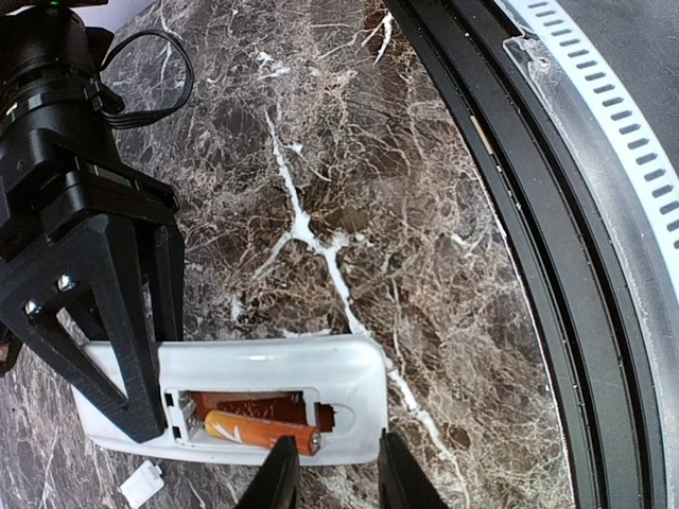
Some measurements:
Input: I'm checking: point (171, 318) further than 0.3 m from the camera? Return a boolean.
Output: False
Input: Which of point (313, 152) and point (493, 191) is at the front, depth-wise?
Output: Point (493, 191).
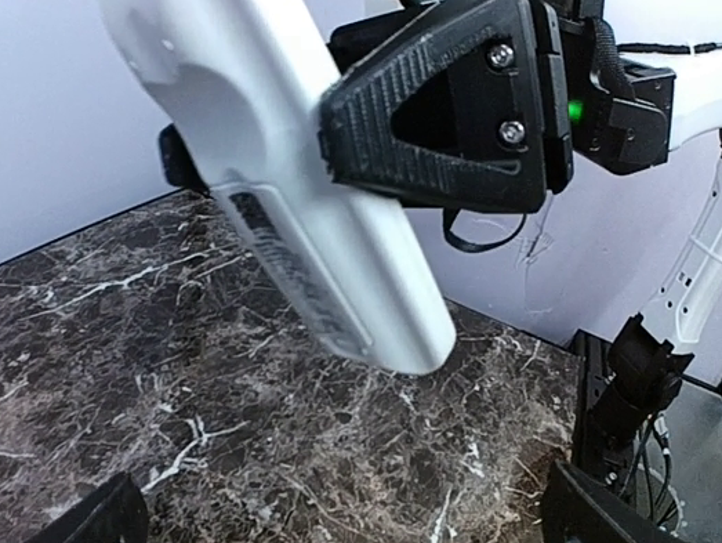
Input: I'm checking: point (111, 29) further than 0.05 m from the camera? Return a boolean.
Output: True
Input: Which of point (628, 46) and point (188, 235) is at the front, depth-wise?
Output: Point (628, 46).
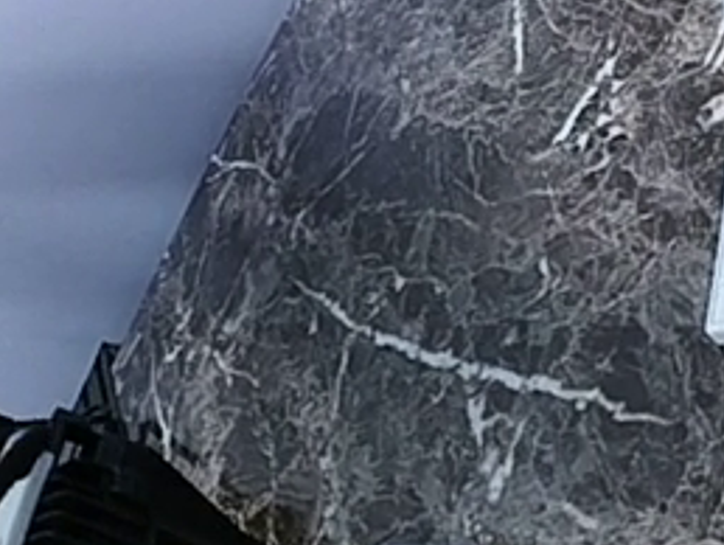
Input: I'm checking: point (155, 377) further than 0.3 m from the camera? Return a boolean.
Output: True
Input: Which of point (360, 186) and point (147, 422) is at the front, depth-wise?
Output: Point (360, 186).
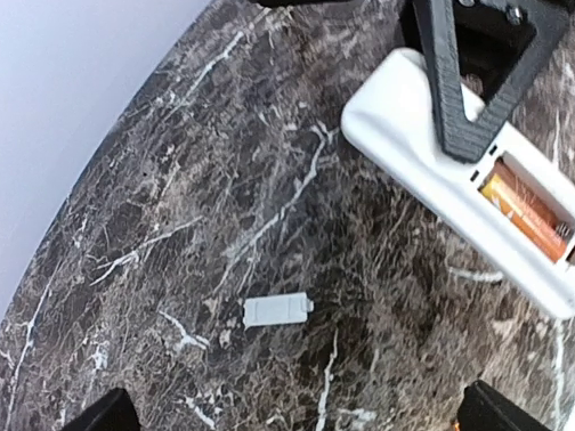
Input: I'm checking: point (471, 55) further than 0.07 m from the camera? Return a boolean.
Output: True
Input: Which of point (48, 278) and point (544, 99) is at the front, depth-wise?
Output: Point (544, 99).
